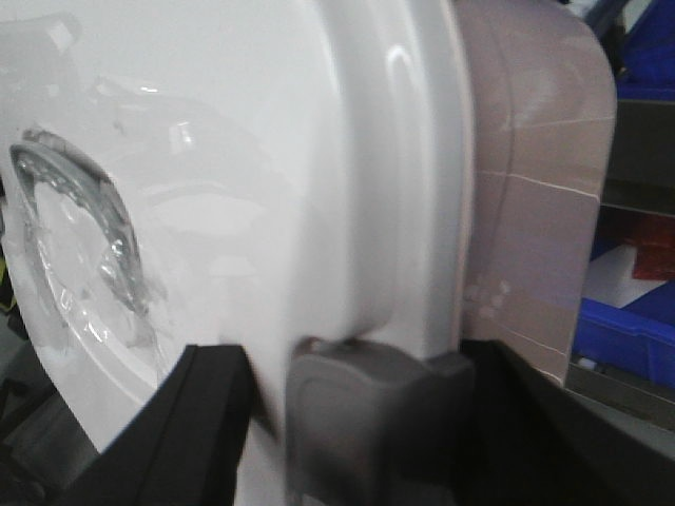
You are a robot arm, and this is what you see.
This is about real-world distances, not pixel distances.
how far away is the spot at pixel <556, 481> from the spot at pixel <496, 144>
approx. 0.056 meters

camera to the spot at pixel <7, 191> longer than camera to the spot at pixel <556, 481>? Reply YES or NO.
YES

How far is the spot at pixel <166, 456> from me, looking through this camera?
approx. 0.071 meters

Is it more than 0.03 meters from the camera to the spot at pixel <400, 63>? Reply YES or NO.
YES

